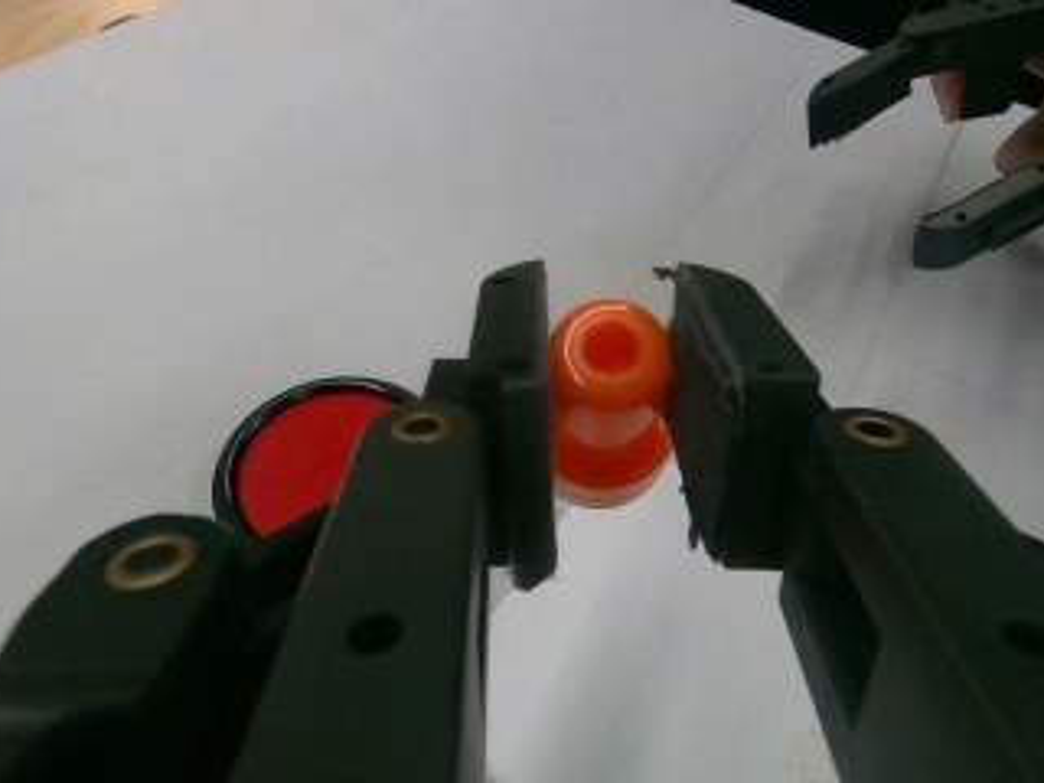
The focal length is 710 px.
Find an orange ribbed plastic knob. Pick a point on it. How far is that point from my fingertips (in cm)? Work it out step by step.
Where the fingertips would meet: pixel (592, 361), depth ≈ 10.8 cm
Orange ribbed plastic knob: pixel (611, 353), depth ≈ 11.1 cm
Forward = object depth - fingertip depth = 11.1 - 10.8 = 0.3 cm
Right of the fingertips ≈ 0.3 cm
Down from the fingertips ≈ -0.1 cm
Straight-line distance = sqrt(forward^2 + right^2 + down^2) = sqrt(0.3^2 + 0.3^2 + (-0.1)^2) = 0.4 cm
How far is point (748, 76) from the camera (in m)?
0.40
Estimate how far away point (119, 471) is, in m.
0.21
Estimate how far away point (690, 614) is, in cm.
20.4
